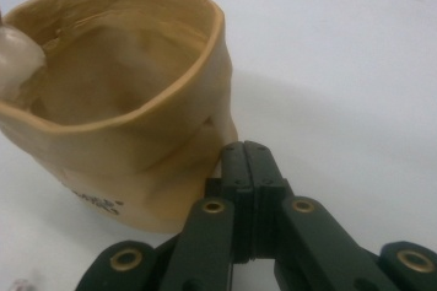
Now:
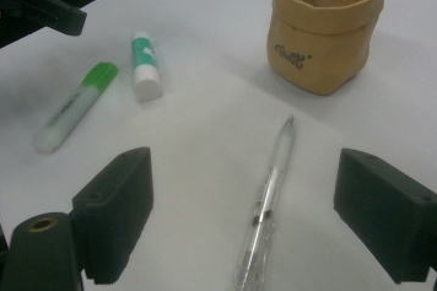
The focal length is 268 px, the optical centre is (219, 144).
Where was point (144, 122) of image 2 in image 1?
out of view
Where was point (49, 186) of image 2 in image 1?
out of view
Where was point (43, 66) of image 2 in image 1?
out of view
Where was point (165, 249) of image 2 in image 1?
out of view
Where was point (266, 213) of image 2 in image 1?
out of view
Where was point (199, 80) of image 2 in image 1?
out of view
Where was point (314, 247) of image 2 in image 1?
out of view
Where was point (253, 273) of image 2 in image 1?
out of view
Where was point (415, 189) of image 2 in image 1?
on the gripper
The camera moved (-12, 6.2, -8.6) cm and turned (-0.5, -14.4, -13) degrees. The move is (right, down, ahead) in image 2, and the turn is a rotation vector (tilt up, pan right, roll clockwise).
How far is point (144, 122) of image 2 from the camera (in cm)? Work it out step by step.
Match in image 1: out of view, so can't triangulate
Depth ≈ 25.0 cm
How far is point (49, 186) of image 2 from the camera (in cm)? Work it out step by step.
Match in image 1: out of view, so can't triangulate
Depth ≈ 22.4 cm
